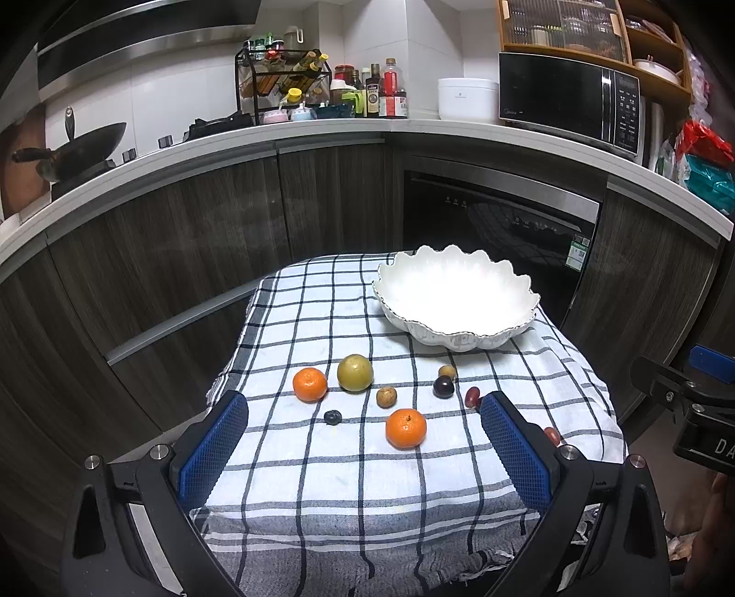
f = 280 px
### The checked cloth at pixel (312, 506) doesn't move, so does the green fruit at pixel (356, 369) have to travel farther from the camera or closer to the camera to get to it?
closer

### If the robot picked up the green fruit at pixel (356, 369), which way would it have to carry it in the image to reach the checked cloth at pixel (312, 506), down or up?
down

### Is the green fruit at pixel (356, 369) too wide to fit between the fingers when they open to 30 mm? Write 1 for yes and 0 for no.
1

